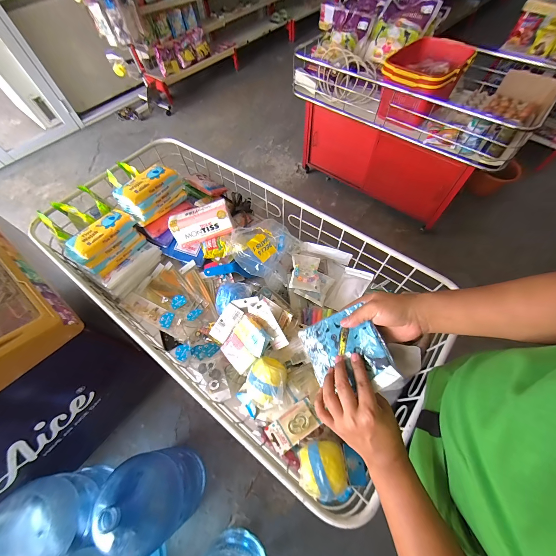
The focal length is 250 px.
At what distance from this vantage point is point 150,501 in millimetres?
803

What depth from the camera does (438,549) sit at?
27.9 centimetres

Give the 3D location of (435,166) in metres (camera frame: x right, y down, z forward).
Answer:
(0.853, -0.604, 1.365)

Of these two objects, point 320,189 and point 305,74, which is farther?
point 320,189

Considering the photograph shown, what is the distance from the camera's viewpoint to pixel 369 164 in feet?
5.276

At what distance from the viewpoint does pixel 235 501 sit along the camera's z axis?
1.071 meters

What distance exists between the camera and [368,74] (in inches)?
57.23

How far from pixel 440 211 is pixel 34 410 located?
7.323 feet

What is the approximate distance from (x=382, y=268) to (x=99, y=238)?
2.880ft

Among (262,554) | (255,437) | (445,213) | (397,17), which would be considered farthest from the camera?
(445,213)

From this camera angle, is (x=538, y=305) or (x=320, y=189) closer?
(x=538, y=305)

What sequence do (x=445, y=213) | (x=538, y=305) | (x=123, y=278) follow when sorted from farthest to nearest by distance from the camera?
(x=445, y=213) → (x=123, y=278) → (x=538, y=305)

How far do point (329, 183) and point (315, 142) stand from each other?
0.369m

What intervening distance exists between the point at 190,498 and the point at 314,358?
0.944m

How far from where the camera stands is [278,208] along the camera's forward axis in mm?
920

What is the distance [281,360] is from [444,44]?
1722mm

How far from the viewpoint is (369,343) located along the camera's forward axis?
0.391m

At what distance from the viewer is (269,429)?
0.644 m

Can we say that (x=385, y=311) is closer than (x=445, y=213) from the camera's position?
Yes

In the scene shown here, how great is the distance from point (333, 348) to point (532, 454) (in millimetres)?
241

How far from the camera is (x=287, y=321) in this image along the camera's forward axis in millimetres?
693

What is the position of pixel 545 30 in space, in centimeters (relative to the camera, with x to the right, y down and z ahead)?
(175.4, -162.2, 165.2)

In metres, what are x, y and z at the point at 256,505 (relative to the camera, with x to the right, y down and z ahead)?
(-0.092, 0.960, 1.063)
